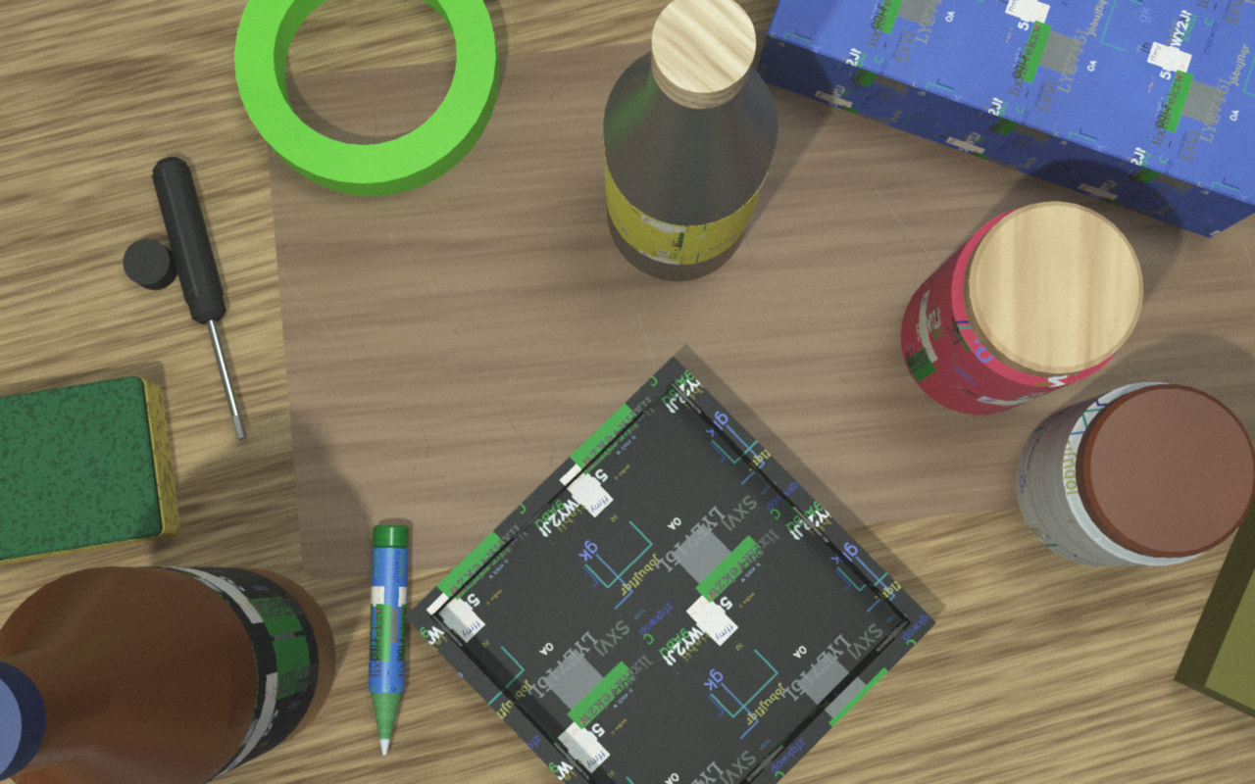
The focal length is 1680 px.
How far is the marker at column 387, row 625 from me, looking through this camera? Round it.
68 centimeters

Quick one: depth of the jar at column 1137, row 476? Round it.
60 centimeters

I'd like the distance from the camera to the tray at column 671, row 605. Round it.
69 centimeters

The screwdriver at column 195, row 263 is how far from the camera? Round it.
70 centimeters

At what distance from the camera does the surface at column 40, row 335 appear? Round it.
71 centimeters

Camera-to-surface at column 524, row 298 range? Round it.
71 centimeters

